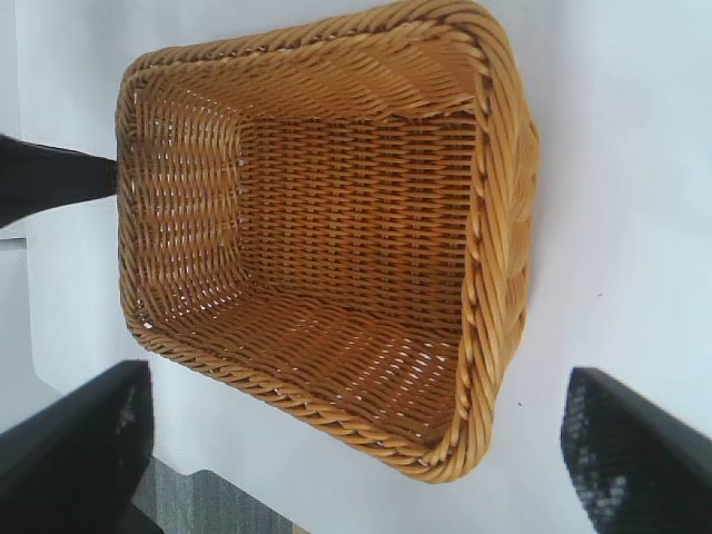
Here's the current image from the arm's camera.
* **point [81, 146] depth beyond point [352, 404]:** 11.4 inches
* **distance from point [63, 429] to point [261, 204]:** 12.8 inches
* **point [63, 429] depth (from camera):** 3.5 inches
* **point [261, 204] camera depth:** 16.0 inches
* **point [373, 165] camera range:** 13.5 inches
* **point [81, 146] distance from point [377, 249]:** 14.7 inches
